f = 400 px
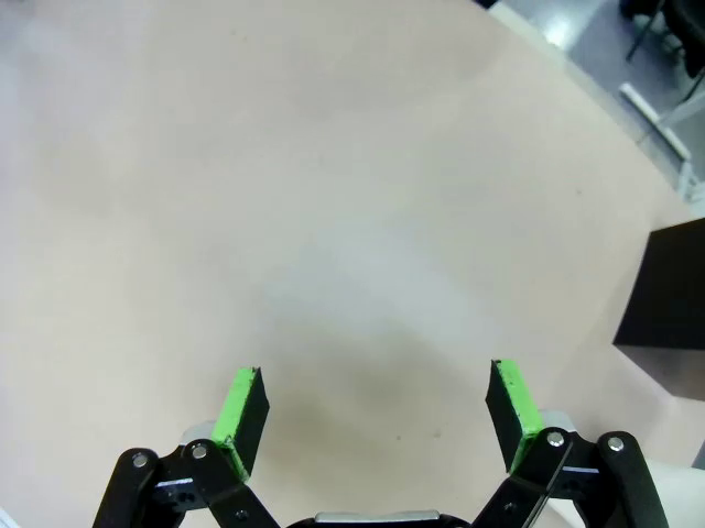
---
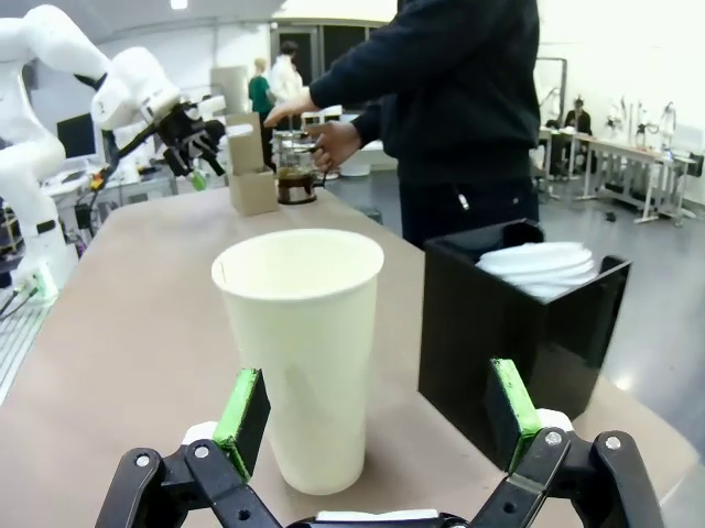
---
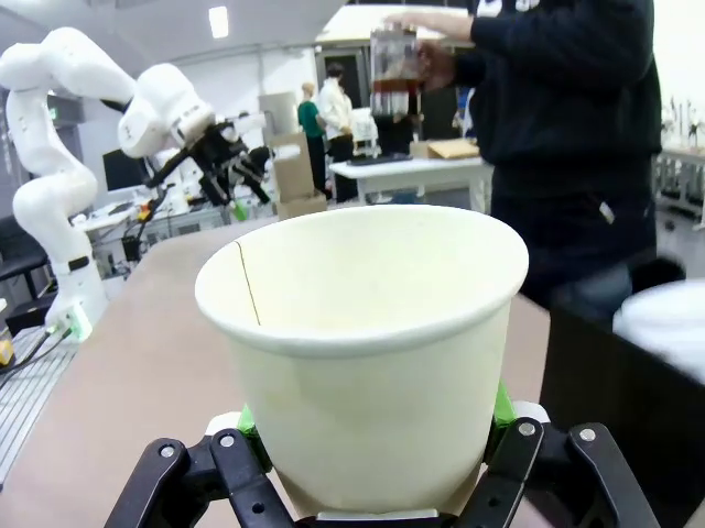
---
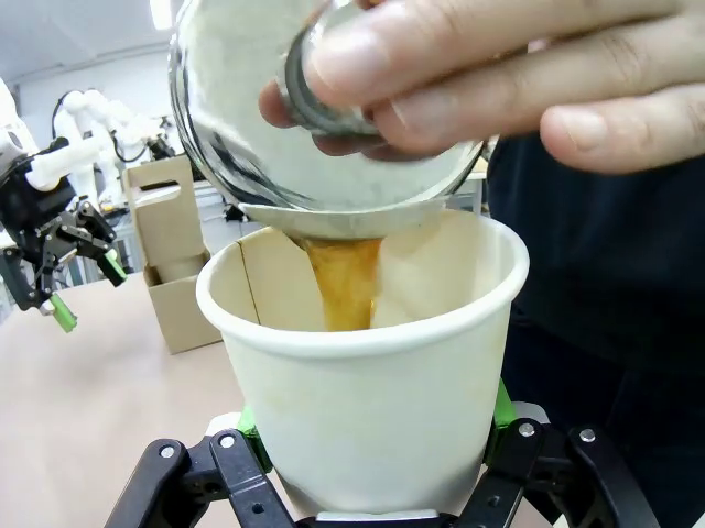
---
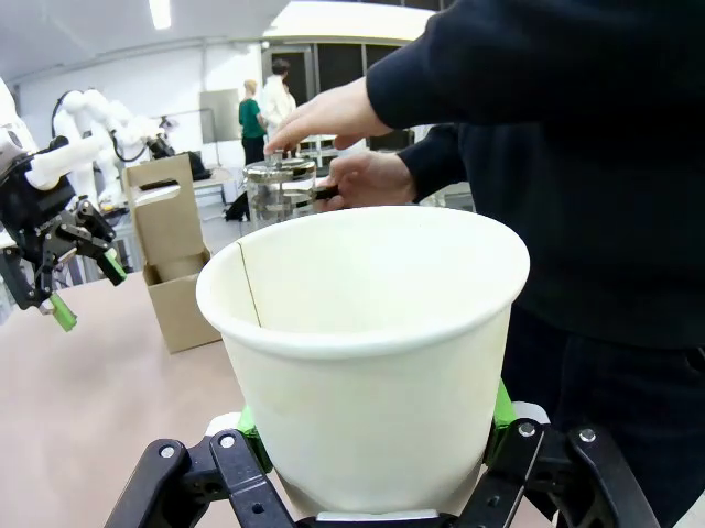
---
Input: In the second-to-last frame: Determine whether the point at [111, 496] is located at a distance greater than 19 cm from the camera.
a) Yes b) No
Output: a) Yes
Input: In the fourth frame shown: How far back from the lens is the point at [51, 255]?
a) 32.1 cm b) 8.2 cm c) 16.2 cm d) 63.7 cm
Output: a) 32.1 cm
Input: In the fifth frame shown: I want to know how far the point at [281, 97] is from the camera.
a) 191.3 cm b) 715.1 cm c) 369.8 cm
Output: c) 369.8 cm
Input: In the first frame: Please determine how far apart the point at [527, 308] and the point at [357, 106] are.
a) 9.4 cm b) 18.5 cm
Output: b) 18.5 cm
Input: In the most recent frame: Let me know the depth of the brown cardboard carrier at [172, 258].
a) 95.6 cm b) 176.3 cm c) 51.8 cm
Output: c) 51.8 cm
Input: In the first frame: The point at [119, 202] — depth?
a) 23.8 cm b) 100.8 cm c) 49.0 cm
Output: a) 23.8 cm
